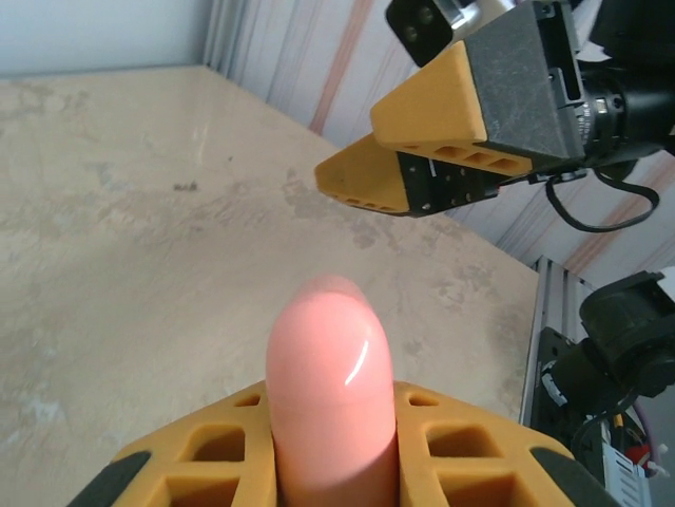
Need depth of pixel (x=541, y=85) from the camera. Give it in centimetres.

14.6 centimetres

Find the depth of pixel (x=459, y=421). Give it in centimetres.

7.0 centimetres

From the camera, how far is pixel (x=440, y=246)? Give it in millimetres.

595 millimetres

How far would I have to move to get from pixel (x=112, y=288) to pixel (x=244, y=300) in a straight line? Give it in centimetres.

11.0 centimetres

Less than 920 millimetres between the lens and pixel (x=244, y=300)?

yes

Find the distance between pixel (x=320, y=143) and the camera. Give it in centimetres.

71.0 centimetres

